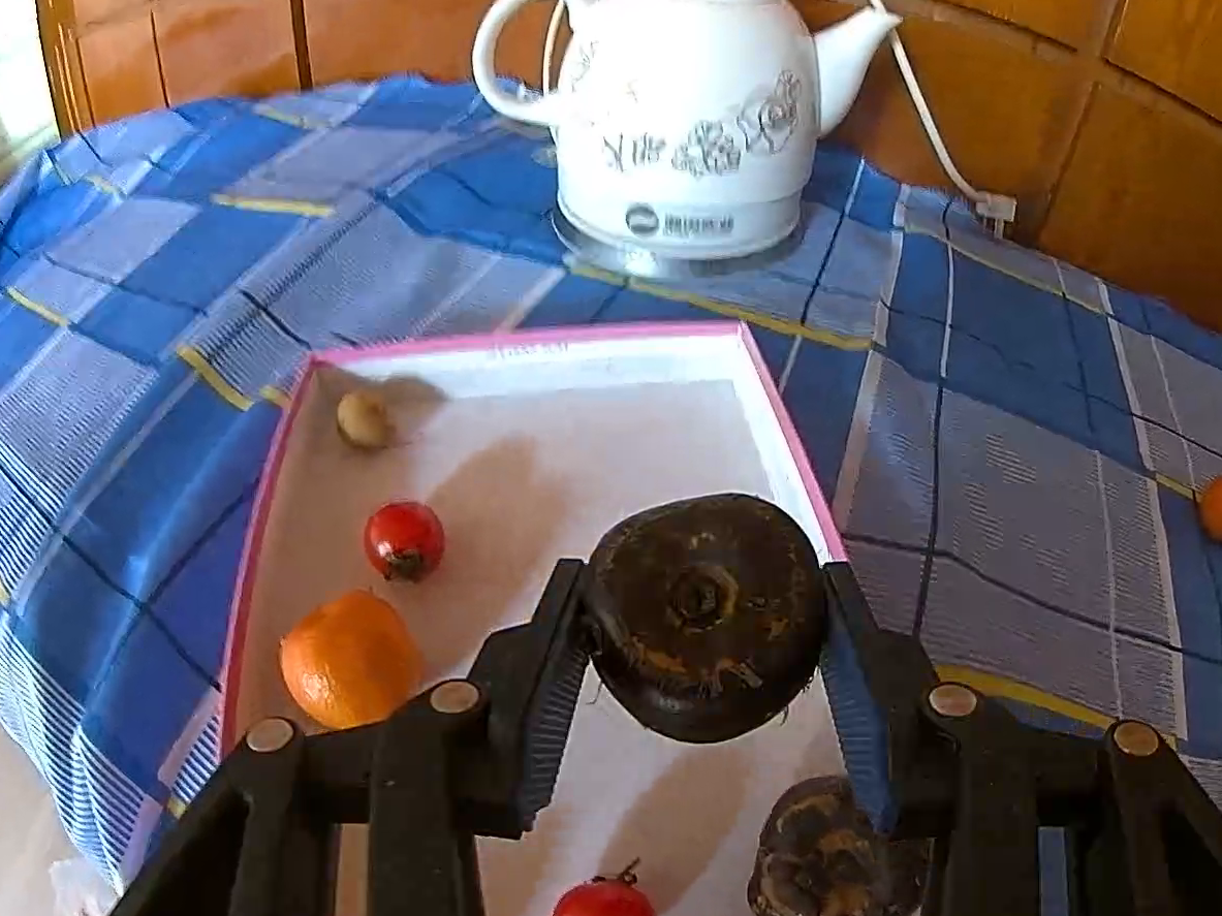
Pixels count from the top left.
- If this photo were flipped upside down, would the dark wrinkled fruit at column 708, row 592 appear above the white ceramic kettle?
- yes
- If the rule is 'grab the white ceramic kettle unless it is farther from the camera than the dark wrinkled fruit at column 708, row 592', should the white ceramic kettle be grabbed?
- no
